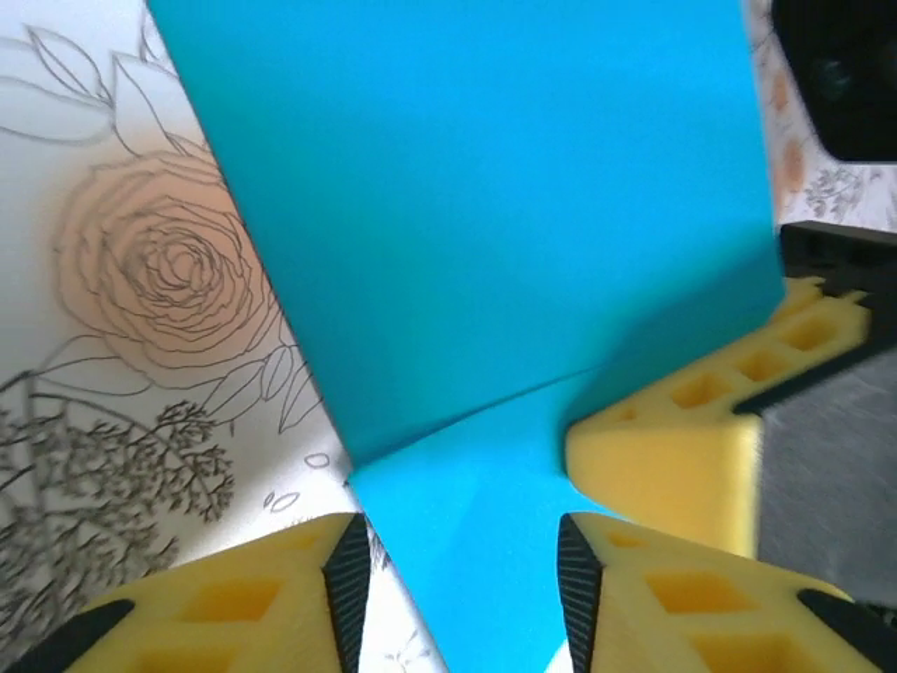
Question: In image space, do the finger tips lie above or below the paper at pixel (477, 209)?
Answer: below

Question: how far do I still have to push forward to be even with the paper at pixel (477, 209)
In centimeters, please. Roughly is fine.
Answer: 5 cm

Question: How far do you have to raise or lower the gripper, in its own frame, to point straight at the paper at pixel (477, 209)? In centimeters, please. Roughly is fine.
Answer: 4 cm up

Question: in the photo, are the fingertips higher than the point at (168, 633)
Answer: yes

